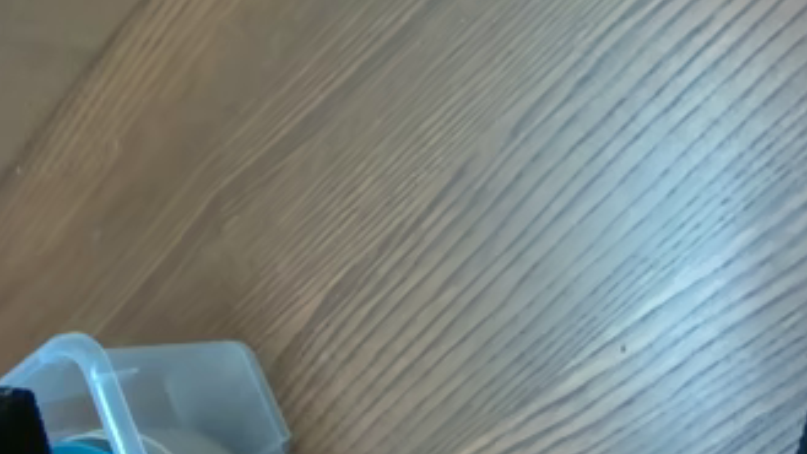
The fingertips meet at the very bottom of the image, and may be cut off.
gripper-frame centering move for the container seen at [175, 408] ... Left by 13.8 cm / down by 26.0 cm
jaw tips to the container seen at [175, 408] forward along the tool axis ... 28.3 cm
